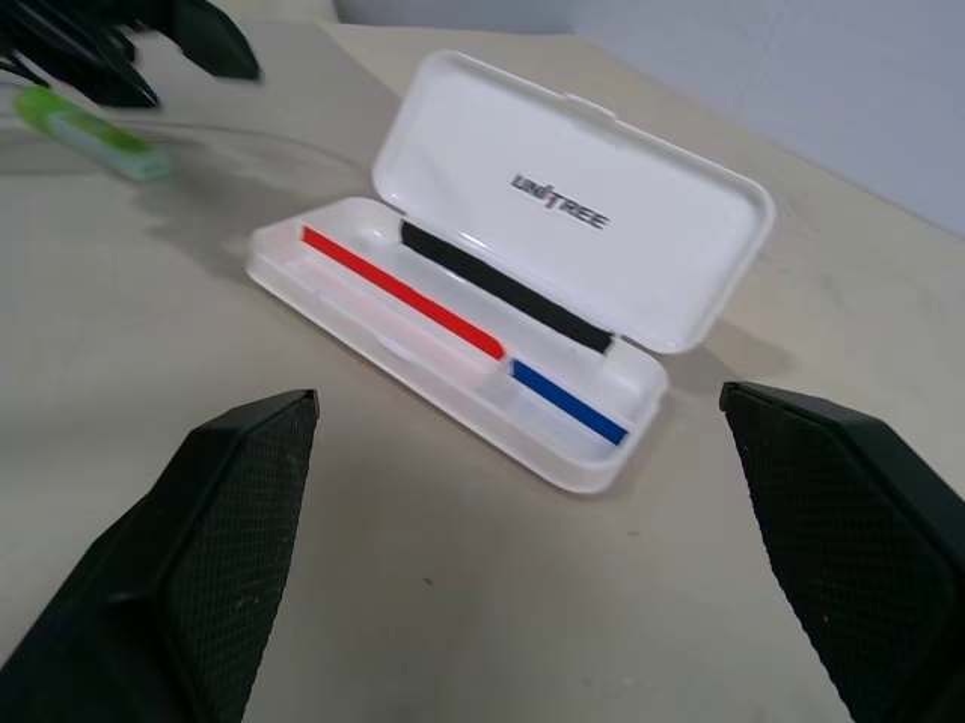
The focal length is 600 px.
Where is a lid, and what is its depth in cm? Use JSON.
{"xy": [624, 226], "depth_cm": 27.6}
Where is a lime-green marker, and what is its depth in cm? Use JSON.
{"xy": [41, 109], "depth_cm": 33.8}
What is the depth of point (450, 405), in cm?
24.2
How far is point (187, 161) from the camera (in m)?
0.358
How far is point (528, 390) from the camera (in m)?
0.265
